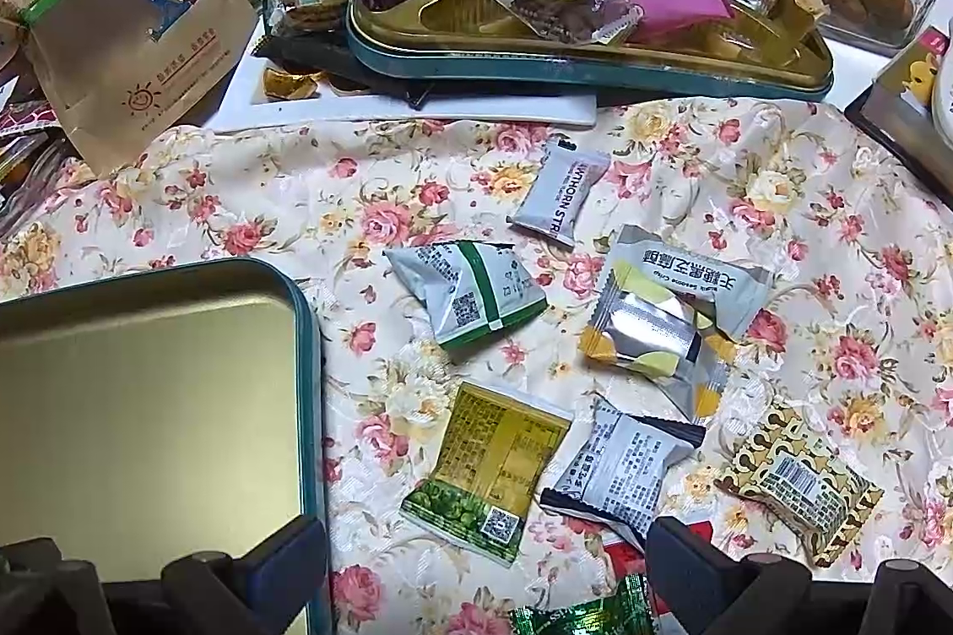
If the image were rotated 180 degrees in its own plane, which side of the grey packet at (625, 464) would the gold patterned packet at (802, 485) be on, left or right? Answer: left
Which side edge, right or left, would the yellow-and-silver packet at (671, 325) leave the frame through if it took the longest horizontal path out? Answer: left
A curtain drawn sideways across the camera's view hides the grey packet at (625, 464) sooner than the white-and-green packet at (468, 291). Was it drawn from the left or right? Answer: right
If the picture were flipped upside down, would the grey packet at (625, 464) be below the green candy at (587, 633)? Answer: yes
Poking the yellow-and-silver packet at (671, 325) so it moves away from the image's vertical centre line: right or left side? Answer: left
